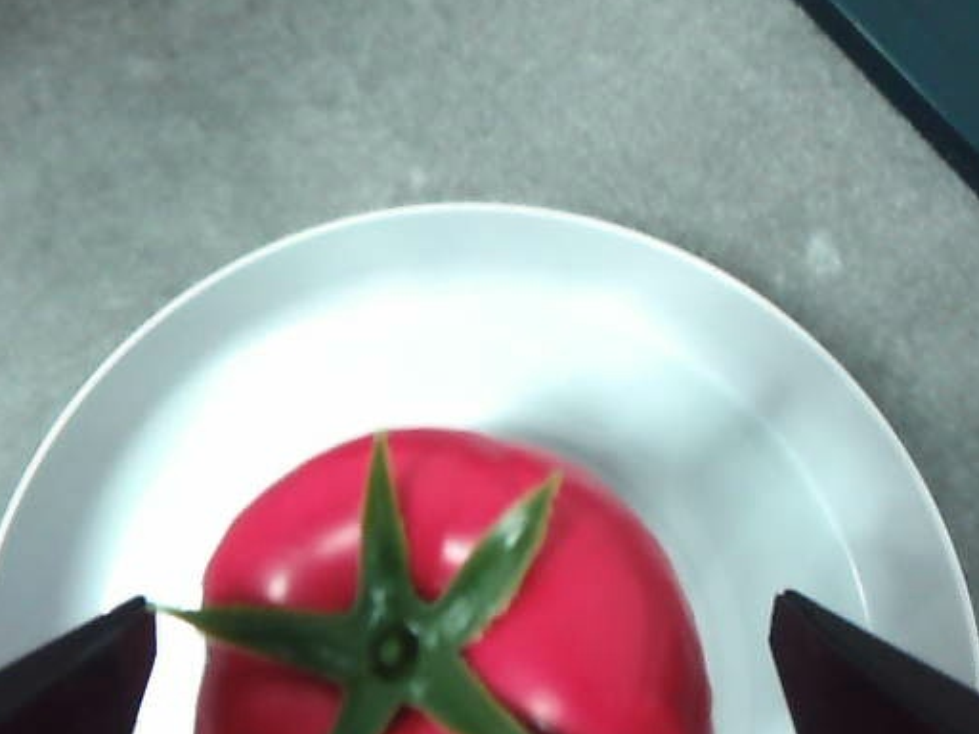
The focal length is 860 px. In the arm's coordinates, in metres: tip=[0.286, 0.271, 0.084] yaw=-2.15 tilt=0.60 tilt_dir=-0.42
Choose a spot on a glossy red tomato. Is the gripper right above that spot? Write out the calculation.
Glossy red tomato: pixel (591, 656)
Where the gripper would land: (471, 621)
Offset right in the picture ≈ 0.017 m
Offset up in the picture ≈ -0.003 m
Picture right, in the arm's axes = (cos(yaw), sin(yaw)) = (cos(-2.15), sin(-2.15)) = (-0.547, -0.837)
Picture up, in the arm's axes = (-sin(yaw), cos(yaw)) = (0.837, -0.547)
Move = offset right × picture right + offset up × picture up = 0.017 × (-0.547, -0.837) + (-0.003) × (0.837, -0.547) = (-0.012, -0.013) m
Goal = tip + move = (0.286, 0.271) + (-0.012, -0.013) = (0.274, 0.258) m
Distance to move = √((-0.012)² + (-0.013)²) = 0.018 m
Lined up (within 0.02 m)? 0.018 < 0.02, so yes
